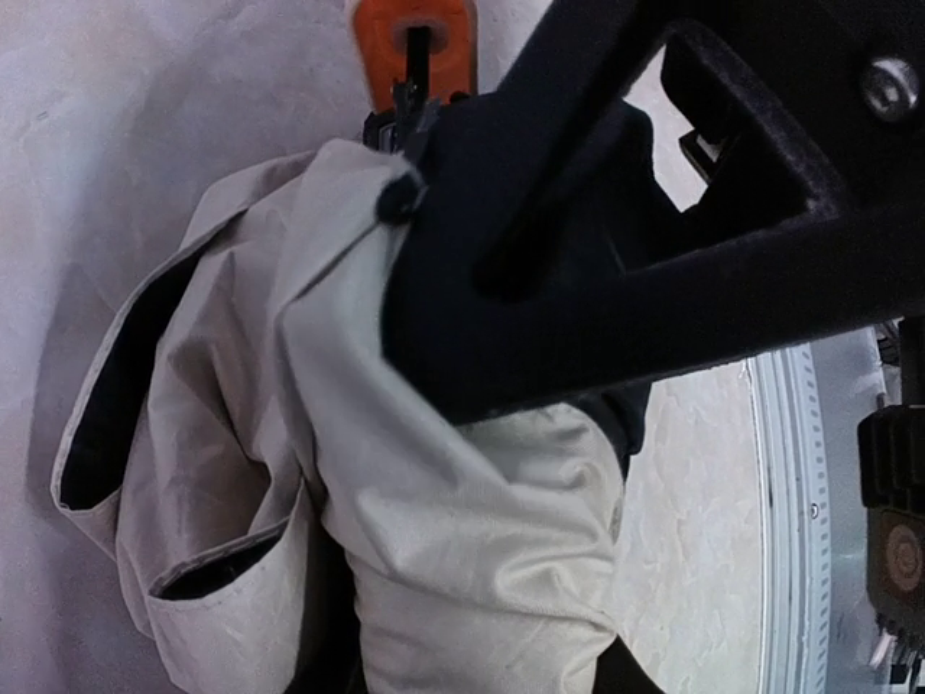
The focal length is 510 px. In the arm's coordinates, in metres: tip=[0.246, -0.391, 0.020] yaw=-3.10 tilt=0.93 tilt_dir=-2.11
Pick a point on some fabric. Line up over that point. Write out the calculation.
Fabric: at (242, 430)
Where the gripper would land: (470, 600)
Offset right in the image ≈ -0.048 m
Offset up in the image ≈ 0.031 m
Image right, in the arm's axes = (cos(yaw), sin(yaw)) = (cos(-3.10), sin(-3.10)) = (-0.999, -0.042)
Image up, in the arm's axes = (-sin(yaw), cos(yaw)) = (0.042, -0.999)
Move = offset right * image right + offset up * image up = -0.048 * (-0.999, -0.042) + 0.031 * (0.042, -0.999) = (0.049, -0.029) m
Target = tip + move = (0.246, -0.391) + (0.049, -0.029) = (0.295, -0.420) m
Distance to move = sqrt(0.049^2 + (-0.029)^2) = 0.057 m
Lined up before moving (within 0.02 m)? 0.057 >= 0.02, so no
